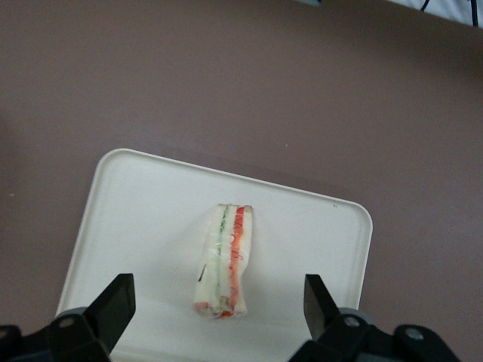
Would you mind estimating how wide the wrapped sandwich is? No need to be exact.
Approx. 2 in

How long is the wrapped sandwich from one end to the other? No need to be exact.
Approx. 5 in

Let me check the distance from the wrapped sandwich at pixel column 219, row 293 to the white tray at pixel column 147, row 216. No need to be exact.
Approx. 5 in

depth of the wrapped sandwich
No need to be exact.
Approx. 13 in

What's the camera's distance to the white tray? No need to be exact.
Approx. 15 in

